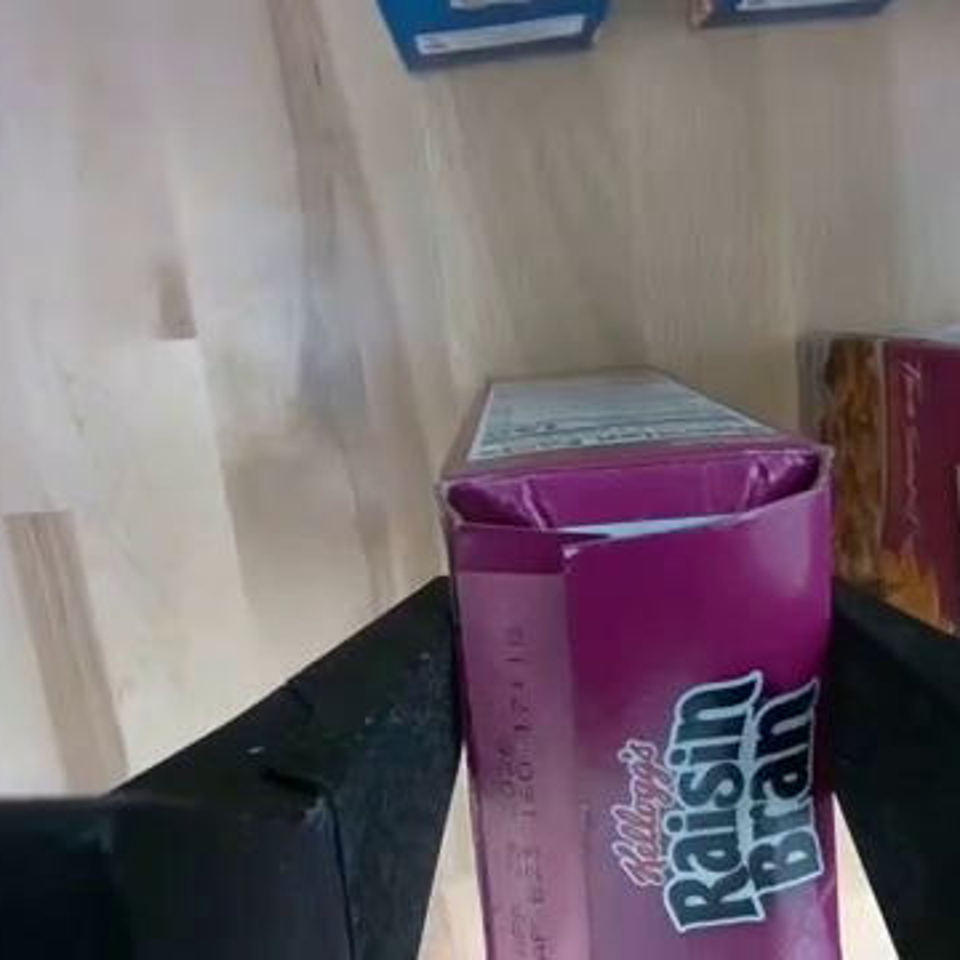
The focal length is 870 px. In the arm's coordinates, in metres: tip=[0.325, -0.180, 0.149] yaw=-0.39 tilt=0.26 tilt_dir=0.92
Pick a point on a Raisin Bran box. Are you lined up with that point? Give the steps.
Raisin Bran box: at (644, 665)
Where the gripper would land: (656, 623)
Gap right in the image ≈ -0.005 m
Gap up in the image ≈ 0.001 m
Image right, in the arm's axes = (cos(yaw), sin(yaw)) = (cos(-0.39), sin(-0.39)) = (0.925, -0.380)
Image up, in the arm's axes = (-sin(yaw), cos(yaw)) = (0.380, 0.925)
Move = gap right × image right + gap up × image up = -0.005 × (0.925, -0.380) + 0.001 × (0.380, 0.925) = (-0.004, 0.003) m
New position = tip + move = (0.325, -0.180) + (-0.004, 0.003) = (0.321, -0.177) m
Length of the move = √((-0.004)² + 0.003²) = 0.005 m
Lined up (within 0.02 m)? 0.005 < 0.02, so yes
